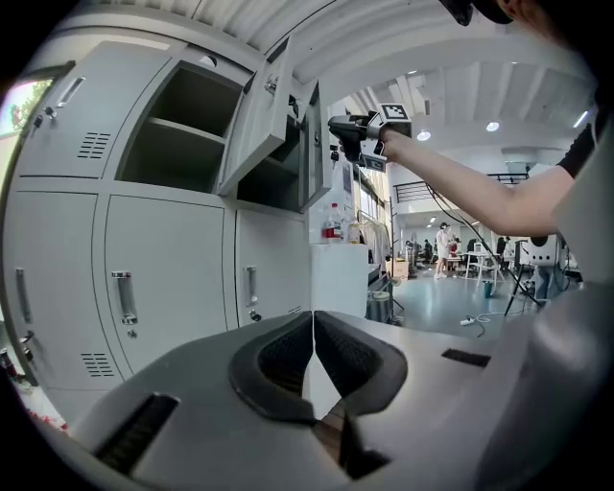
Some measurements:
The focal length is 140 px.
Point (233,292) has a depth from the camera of 33.8 cm.
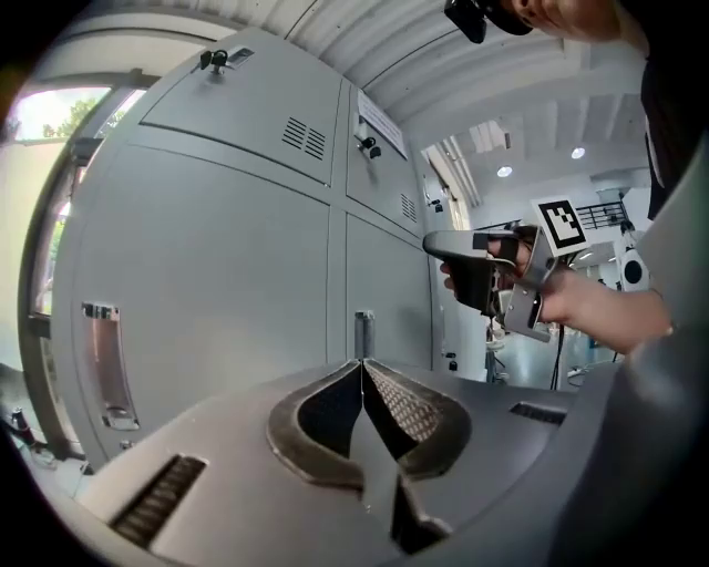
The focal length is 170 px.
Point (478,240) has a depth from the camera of 14.9 cm.
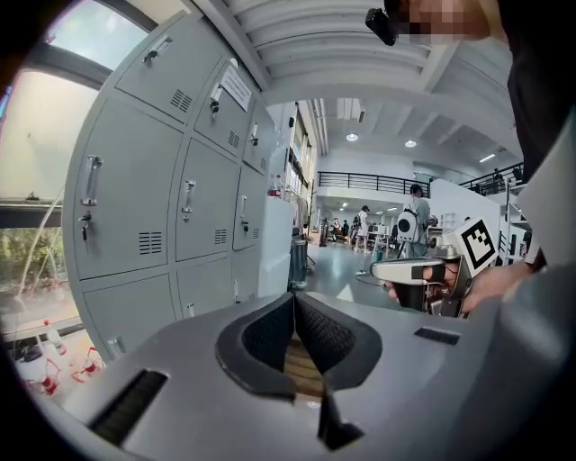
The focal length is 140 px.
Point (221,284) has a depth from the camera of 58.0 cm.
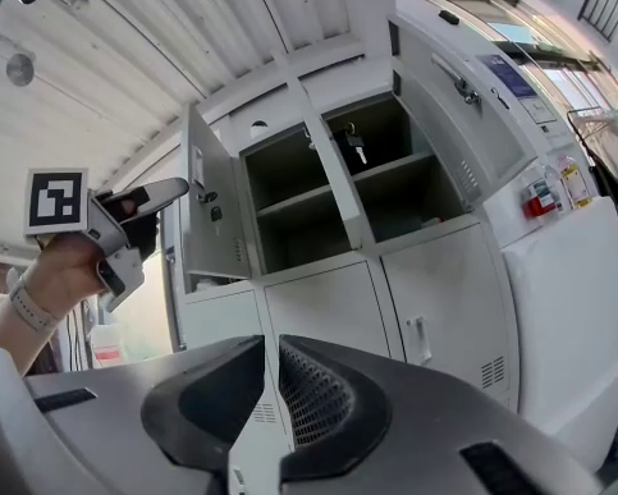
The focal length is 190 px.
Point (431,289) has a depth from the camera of 39.9 cm.
